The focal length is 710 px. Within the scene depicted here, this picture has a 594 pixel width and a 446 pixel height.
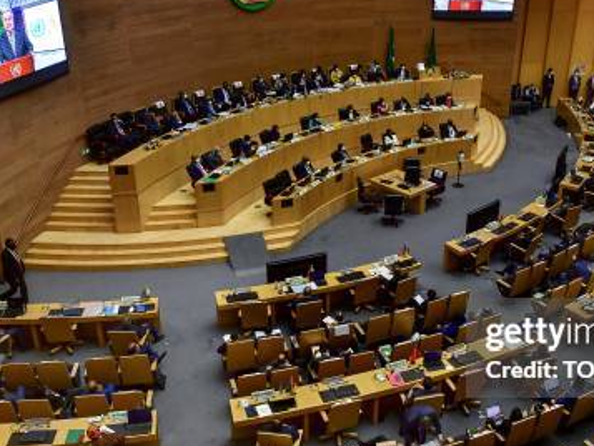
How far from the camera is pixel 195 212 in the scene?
48.7ft

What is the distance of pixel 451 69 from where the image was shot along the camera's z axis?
900 inches

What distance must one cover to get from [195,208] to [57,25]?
4.45 metres

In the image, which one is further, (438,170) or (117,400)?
(438,170)

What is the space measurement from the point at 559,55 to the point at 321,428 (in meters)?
20.2

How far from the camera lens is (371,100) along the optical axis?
19.9 m

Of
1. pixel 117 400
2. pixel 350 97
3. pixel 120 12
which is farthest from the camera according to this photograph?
pixel 350 97

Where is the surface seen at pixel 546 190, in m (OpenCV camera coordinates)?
(6.31, -0.82, 17.43)

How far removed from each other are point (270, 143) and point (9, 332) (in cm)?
746

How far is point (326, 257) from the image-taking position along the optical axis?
1328 cm

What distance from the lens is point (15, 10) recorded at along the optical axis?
13483mm

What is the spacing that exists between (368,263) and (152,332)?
4.43 m

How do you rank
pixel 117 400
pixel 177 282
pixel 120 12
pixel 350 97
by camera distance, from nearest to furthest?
pixel 117 400, pixel 177 282, pixel 120 12, pixel 350 97

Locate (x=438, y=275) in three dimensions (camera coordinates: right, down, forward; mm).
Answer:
(2730, 1013, 13486)

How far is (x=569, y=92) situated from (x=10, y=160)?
1870cm

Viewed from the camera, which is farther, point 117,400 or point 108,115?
point 108,115

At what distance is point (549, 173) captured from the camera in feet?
61.1

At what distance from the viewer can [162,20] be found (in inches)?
695

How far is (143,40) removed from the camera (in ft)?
56.7

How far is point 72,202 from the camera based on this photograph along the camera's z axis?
15.2 m

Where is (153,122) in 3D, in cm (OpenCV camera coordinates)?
(-319, -227, 1652)

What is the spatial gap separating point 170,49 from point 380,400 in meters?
11.6

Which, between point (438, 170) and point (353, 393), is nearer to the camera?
point (353, 393)
